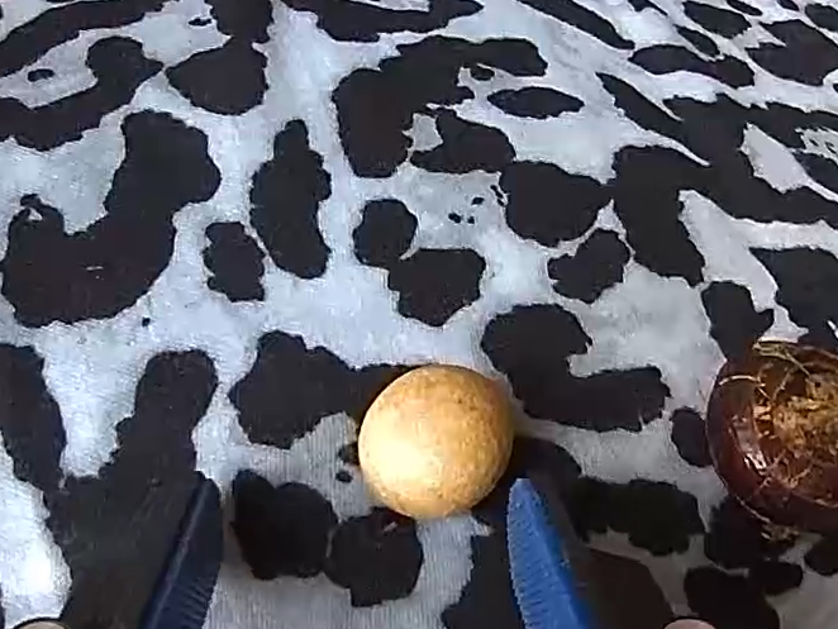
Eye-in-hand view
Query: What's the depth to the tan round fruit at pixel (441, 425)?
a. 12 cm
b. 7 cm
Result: a. 12 cm
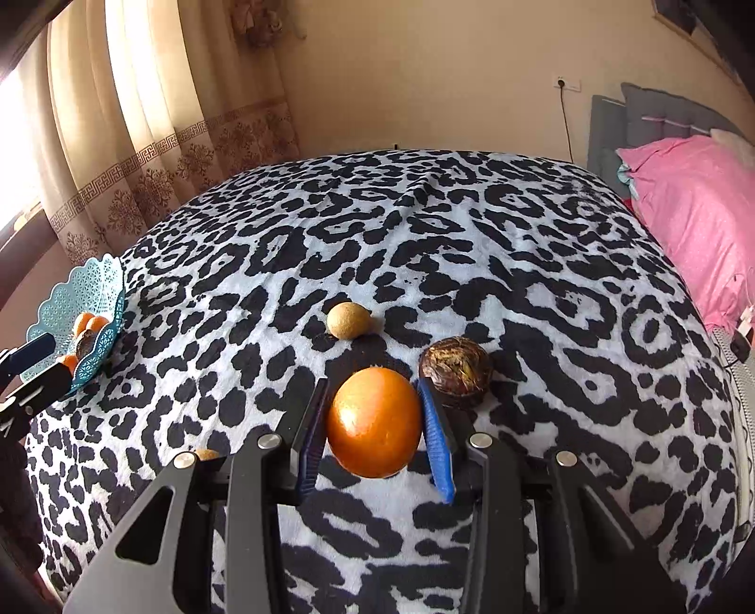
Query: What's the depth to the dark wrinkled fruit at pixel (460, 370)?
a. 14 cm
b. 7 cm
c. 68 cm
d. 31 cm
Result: a. 14 cm
